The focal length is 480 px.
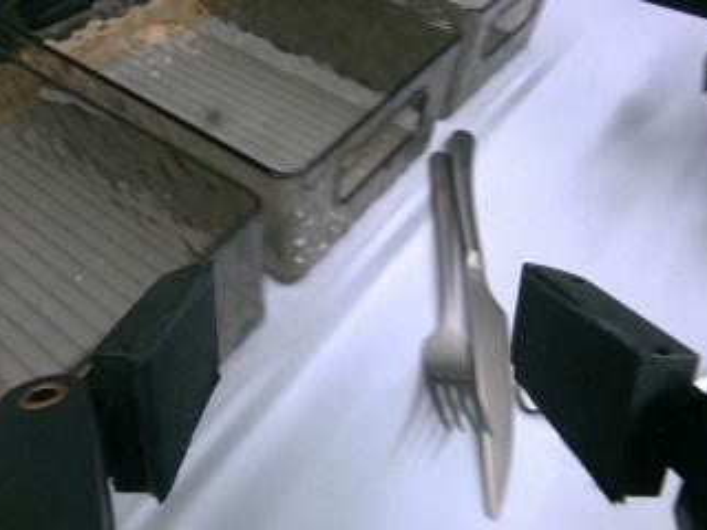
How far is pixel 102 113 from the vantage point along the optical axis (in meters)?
0.207

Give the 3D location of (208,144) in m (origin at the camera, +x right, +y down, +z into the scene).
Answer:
(-0.059, -0.049, 0.192)

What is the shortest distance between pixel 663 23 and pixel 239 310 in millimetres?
474

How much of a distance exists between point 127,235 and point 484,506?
0.710 feet

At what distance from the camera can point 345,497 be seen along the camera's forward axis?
18.9 cm

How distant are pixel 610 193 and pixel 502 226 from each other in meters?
0.081

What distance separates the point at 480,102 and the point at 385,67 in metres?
0.075

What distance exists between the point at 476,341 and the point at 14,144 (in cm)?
29.9

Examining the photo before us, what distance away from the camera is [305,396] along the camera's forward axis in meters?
0.212

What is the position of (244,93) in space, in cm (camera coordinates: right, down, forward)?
(-7.9, -12.3, 33.9)

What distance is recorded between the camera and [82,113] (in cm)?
22.0

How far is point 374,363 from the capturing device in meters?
0.225

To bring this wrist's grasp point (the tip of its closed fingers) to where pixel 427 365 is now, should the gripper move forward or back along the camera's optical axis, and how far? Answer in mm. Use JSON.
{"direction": "forward", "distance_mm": 112}

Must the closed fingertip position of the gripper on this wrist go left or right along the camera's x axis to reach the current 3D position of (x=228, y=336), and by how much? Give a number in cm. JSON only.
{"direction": "left", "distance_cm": 5.8}

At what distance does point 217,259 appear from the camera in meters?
0.164

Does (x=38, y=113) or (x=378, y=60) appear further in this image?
(x=378, y=60)

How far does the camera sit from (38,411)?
5.9 cm

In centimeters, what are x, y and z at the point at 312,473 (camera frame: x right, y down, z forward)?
(-1.7, 8.5, 19.4)

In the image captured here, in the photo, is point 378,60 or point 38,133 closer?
point 38,133

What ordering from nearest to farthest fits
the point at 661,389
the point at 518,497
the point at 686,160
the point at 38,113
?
the point at 661,389 → the point at 518,497 → the point at 38,113 → the point at 686,160

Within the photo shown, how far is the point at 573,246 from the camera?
0.278 metres

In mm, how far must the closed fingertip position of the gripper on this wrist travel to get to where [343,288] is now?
135

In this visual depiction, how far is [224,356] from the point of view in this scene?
8.46 inches

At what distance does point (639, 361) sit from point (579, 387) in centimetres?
1.5

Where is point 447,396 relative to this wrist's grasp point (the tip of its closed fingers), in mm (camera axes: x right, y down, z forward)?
(38, 52, 104)

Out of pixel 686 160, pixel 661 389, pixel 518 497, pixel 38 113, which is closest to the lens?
pixel 661 389
